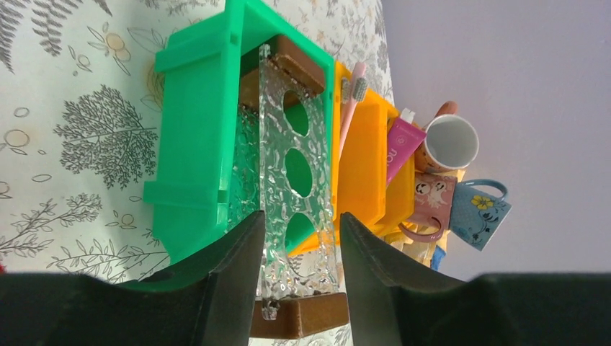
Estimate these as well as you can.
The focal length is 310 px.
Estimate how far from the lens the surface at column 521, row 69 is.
Around 58.0 centimeters.

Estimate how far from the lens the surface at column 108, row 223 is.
Around 19.1 centimeters.

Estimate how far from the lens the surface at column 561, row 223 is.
Around 63.4 centimeters.

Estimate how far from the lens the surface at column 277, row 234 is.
Around 18.4 centimeters.

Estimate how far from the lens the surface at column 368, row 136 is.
Around 37.9 centimeters.

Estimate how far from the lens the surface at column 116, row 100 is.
Around 19.6 centimeters.

